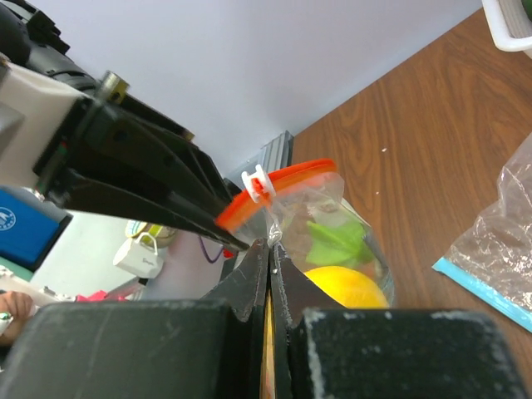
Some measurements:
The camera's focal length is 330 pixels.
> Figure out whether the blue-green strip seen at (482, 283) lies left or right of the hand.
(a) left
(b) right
b
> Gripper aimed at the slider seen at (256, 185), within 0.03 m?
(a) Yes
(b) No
a
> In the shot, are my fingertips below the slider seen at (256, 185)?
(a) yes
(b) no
a
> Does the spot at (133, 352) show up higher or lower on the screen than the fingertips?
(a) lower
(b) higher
a
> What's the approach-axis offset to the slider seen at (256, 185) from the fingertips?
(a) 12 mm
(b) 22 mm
b
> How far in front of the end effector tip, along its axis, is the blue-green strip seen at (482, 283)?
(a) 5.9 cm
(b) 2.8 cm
a
